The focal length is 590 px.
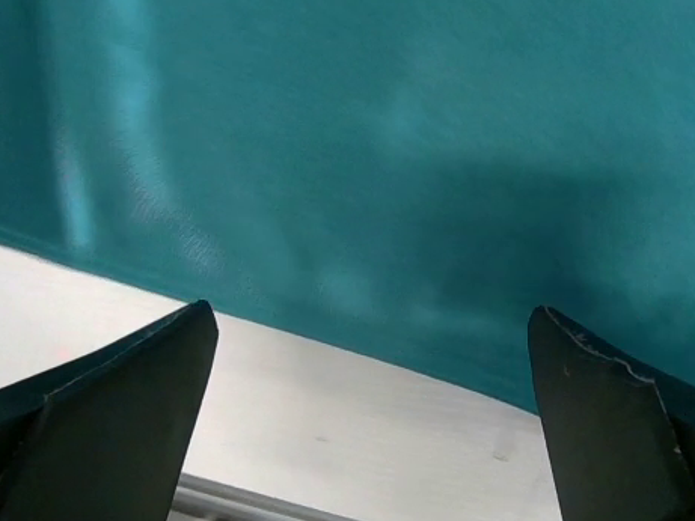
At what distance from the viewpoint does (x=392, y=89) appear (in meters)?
0.150

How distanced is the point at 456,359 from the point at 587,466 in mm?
79

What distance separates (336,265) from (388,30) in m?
0.070

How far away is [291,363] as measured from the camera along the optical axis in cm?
20.9

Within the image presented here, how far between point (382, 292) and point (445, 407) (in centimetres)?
4.7

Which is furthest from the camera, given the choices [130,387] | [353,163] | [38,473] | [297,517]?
[297,517]

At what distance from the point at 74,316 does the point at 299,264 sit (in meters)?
0.106

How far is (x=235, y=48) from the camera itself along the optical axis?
0.526 feet

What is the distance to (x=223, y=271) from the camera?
0.651 ft

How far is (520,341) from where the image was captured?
17.1cm

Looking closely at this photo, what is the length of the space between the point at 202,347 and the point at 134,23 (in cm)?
9.3

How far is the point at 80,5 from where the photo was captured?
17.1 cm

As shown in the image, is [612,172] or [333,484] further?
[333,484]

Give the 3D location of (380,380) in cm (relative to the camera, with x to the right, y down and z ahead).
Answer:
(1.1, 4.0, 19.8)

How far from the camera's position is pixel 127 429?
4.17 inches

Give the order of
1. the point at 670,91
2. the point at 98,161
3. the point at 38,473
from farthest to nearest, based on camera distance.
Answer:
the point at 98,161
the point at 670,91
the point at 38,473

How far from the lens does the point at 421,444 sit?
206 millimetres

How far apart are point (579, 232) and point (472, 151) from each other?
3.5 cm

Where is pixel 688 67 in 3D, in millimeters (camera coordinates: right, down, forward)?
(76, -43, 124)

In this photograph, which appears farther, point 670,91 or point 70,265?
point 70,265

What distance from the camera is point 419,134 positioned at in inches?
6.03

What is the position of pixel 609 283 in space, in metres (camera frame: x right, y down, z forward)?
(0.070, 0.006, 0.153)

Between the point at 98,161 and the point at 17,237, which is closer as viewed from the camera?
the point at 98,161
